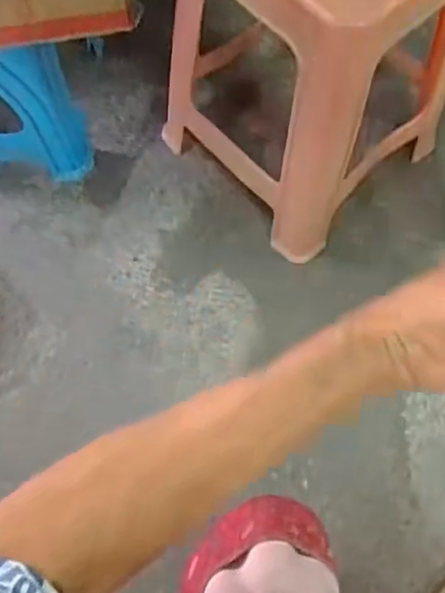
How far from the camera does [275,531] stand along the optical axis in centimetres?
36.8

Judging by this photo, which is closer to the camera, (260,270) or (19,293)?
(19,293)

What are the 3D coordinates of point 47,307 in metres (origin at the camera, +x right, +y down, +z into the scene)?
(-0.288, 0.018, 1.043)

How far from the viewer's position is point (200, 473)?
267mm

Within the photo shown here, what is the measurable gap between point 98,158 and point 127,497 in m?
1.007

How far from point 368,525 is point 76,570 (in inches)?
29.61

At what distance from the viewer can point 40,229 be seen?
1.100 meters

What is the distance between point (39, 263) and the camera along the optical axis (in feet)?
3.509

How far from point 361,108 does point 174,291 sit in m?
0.459

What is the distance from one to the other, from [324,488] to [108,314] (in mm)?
438

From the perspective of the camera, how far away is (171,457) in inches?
10.17

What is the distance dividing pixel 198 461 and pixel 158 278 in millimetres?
817

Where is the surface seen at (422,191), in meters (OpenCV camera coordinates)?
(0.401, -0.211, 1.214)

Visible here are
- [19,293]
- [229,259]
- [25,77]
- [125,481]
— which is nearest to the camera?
[125,481]

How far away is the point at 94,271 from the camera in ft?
3.426

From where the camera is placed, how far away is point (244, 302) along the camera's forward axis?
1.091 m

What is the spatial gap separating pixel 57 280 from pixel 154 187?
9.72 inches

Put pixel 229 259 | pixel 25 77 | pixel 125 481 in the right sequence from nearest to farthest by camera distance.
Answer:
pixel 125 481, pixel 25 77, pixel 229 259

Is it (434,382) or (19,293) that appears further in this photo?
(19,293)

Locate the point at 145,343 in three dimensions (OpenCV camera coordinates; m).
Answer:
(-0.128, 0.077, 1.051)

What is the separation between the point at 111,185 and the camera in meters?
1.211

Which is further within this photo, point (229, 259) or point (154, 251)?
point (229, 259)

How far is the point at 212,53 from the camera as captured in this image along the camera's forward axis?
1066 millimetres
